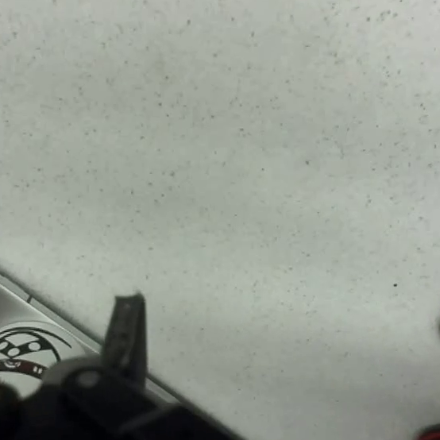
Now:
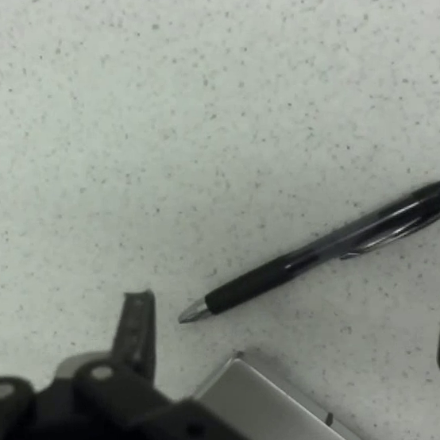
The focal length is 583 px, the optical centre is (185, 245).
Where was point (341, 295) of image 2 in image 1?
[36, 223]
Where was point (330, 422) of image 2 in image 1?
[29, 300]
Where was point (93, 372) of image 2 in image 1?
on the gripper
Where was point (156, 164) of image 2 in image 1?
out of view
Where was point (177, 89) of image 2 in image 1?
out of view
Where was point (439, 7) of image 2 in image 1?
[75, 59]
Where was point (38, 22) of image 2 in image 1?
out of view
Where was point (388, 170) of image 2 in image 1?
[56, 150]
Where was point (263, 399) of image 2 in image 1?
out of view
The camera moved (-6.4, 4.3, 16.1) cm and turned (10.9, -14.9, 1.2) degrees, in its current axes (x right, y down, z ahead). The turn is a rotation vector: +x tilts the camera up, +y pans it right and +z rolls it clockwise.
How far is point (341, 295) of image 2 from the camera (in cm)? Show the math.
Match in image 1: (36, 223)
Lens distortion: small
With the camera's turn undone = (36, 223) rotated by (-10.9, 14.9, -1.2) degrees = (191, 336)
Disparity in x = 191 - 341 = -150 px
Pixels from centre = 191 - 185 = 6 px
Depth = (focal length × move right - pixels from centre × move ahead) / disparity = (583 × (-6.4) - 6 × 16.1) / (-150) = (-3731.2 - 96.6) / (-150) = -3827.8 / (-150) = 25.5 cm
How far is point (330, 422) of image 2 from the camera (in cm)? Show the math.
Match in image 1: (29, 300)
Lens distortion: small
With the camera's turn undone = (29, 300) rotated by (-10.9, 14.9, -1.2) degrees = (184, 414)
Disparity in x = 184 - 330 = -146 px
Pixels from centre = 184 - 185 = -1 px
Depth = (focal length × move right - pixels from centre × move ahead) / disparity = (583 × (-6.4) - (-1) × 16.1) / (-146) = (-3731.2 - (-16.1)) / (-146) = -3715.1 / (-146) = 25.4 cm
